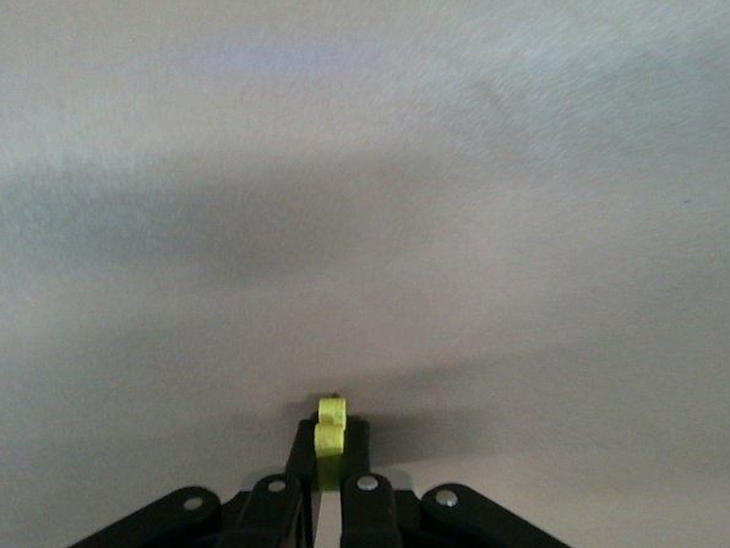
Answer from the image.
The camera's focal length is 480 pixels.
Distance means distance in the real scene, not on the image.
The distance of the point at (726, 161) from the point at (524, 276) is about 0.067 m.
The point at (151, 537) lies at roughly 0.097 m from the camera.
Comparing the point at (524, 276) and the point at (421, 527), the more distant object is the point at (524, 276).
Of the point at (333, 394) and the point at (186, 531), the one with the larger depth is the point at (333, 394).
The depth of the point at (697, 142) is 0.137 m.
